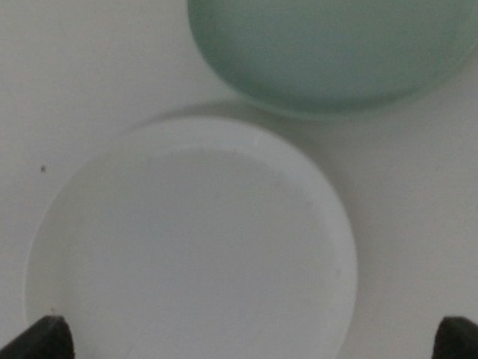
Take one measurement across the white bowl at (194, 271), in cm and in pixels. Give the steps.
Real span: about 18.9 cm
Opposite edges: (26, 277), (356, 277)
Span in pixels = 356 - 26 = 330 px
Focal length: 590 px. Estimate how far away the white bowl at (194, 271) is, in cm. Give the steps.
Depth = focal length * real span / span in pixels = 590 * 18.9 / 330 = 33.8 cm
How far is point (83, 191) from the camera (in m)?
0.355
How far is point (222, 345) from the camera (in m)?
0.323
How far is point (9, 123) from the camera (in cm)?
38.7
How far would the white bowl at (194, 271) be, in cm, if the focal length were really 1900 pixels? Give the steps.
Depth = focal length * real span / span in pixels = 1900 * 18.9 / 330 = 108.8 cm
